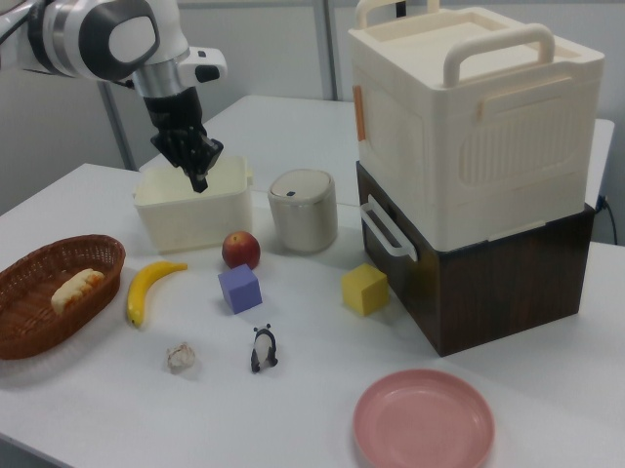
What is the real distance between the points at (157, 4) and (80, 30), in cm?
11.4
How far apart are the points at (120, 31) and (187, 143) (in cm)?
21.6
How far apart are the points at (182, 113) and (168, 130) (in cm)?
3.3
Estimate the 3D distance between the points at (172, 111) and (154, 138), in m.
0.103
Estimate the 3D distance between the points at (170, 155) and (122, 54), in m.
0.241
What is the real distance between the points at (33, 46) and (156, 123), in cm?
18.7
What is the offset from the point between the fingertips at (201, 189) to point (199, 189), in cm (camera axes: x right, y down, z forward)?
0.0, 0.1, -1.4
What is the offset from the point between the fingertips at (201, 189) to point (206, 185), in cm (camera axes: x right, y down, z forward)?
1.0, -0.5, -1.3
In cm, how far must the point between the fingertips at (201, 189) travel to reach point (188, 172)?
3.8
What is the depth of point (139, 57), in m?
0.715
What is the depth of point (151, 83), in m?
0.792
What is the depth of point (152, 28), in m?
0.725
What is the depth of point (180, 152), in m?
0.900
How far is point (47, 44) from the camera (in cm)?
69.8
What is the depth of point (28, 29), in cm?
70.9
